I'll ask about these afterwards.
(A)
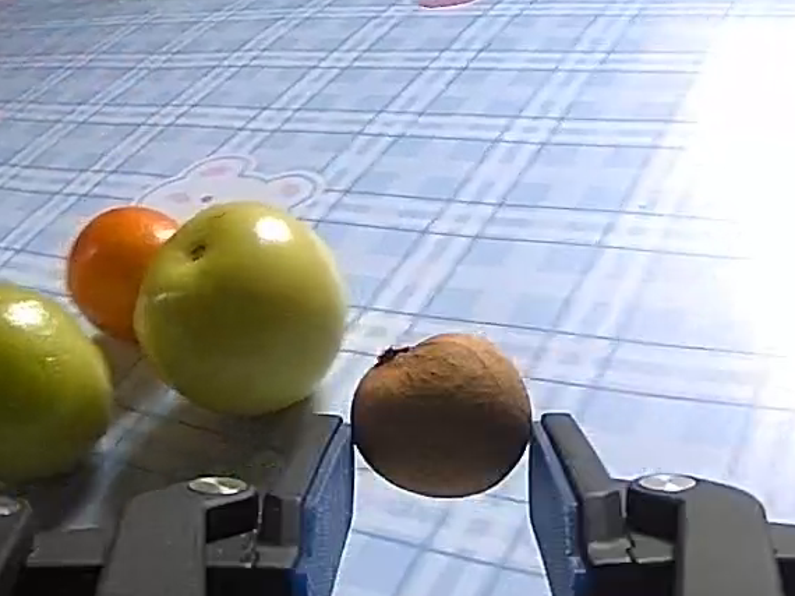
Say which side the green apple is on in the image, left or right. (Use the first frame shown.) Left
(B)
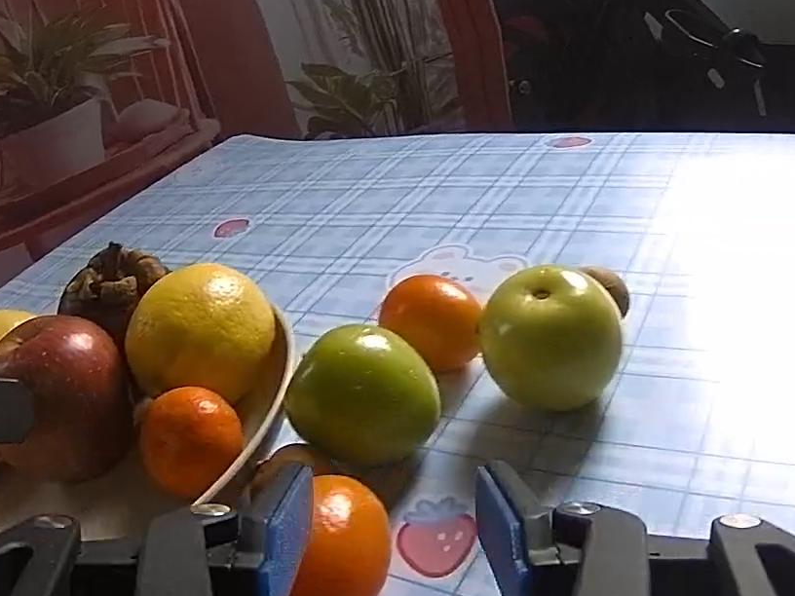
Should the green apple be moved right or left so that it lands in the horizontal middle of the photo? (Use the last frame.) Left
